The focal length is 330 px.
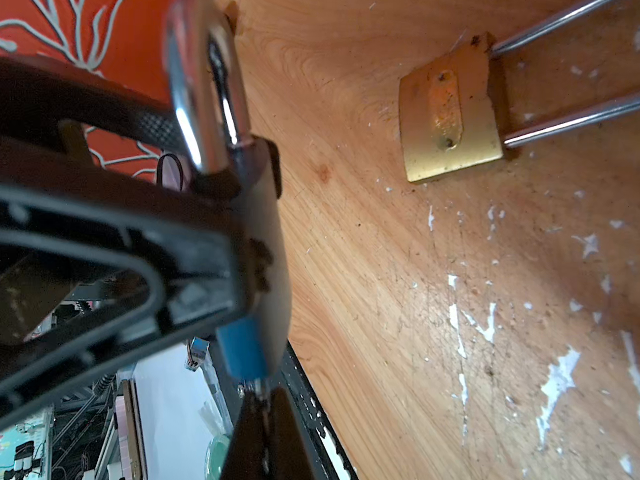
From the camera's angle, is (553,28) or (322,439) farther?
(322,439)

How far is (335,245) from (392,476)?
5.00 inches

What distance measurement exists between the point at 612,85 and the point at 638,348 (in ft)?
0.291

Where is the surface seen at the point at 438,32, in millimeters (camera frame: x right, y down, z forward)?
(64, -108, 190)

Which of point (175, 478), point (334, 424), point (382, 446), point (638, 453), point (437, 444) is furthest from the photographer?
point (175, 478)

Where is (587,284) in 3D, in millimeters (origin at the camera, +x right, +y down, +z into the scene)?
(98, 15, 144)

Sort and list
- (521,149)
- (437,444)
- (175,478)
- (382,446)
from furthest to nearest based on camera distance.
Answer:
(175,478) > (382,446) > (437,444) > (521,149)

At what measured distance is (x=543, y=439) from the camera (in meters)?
0.153

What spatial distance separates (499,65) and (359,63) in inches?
3.70

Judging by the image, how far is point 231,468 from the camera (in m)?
0.067

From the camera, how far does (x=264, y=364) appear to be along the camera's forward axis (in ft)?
0.203

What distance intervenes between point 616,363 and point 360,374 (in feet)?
0.388

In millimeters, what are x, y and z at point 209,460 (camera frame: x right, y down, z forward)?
(-106, 194, 313)

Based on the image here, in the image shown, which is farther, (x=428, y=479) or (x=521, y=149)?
(x=428, y=479)

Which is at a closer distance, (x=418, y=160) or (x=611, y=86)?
(x=611, y=86)

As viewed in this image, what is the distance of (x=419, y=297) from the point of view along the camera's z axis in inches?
7.56

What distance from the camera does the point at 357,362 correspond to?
220mm

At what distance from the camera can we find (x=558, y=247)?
151mm

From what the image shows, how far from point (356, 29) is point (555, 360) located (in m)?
0.211

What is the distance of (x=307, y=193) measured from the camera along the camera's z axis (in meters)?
0.261

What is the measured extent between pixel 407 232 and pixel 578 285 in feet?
0.244

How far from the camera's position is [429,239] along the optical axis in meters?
0.189

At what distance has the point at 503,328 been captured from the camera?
0.164 meters
